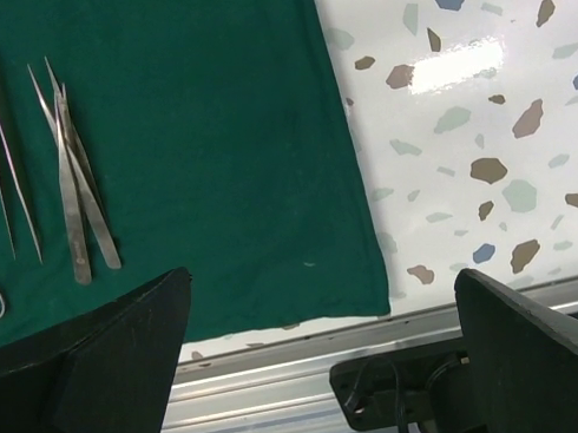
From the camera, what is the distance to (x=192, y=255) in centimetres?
30.3

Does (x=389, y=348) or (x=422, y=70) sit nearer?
(x=422, y=70)

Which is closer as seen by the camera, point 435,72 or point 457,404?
point 435,72

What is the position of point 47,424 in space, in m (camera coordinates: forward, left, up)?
(0.076, 0.038, -0.033)

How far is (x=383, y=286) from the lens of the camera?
294 millimetres

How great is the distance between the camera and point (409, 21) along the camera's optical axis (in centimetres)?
22.6

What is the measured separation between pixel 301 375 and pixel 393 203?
159 millimetres

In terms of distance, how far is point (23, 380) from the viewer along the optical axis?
7.0cm

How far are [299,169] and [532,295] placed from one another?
18.0 cm

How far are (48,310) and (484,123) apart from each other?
12.30 inches

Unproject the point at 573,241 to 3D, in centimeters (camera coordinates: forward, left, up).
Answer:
(27.5, -17.8, -1.5)

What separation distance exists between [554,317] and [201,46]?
20.8 centimetres

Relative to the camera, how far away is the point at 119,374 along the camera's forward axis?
101 millimetres

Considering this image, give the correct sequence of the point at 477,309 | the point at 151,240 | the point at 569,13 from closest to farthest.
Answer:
the point at 477,309 < the point at 569,13 < the point at 151,240

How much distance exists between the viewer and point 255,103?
0.25 m

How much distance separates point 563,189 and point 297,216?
0.516 ft

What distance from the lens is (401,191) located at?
0.887 ft

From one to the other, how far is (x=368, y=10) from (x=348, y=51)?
0.071ft

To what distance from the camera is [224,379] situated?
1.185 ft

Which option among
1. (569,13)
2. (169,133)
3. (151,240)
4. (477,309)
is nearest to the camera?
(477,309)

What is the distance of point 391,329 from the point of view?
0.33 meters

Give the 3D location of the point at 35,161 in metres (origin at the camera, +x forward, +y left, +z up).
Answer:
(0.281, 0.147, 0.032)

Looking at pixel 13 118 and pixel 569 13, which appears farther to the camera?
pixel 13 118
